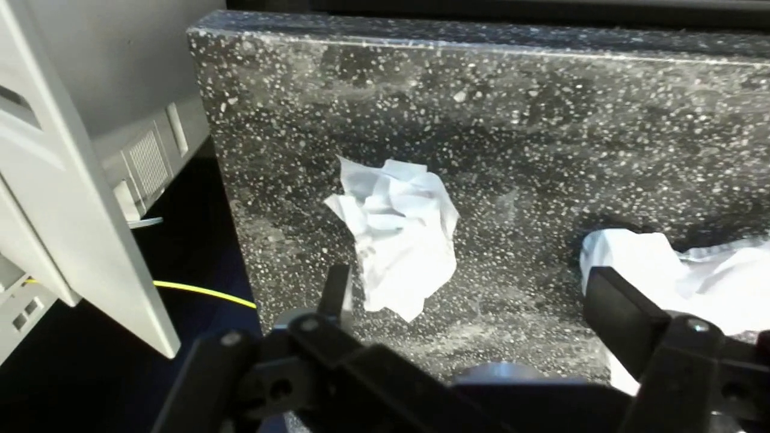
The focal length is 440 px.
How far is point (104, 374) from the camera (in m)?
0.686
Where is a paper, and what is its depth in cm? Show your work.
Pixel: (394, 206)
Endpoints: (355, 246), (455, 208)
Span in pixels = sqrt((455 - 355)^2 + (246 - 208)^2) = 107 px
Physical span: about 5.6 cm
Distance from the camera = focal length * physical span / span in pixels = 440 * 5.6 / 107 = 23.0 cm
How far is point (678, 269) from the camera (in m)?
0.235
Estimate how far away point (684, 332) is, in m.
0.105
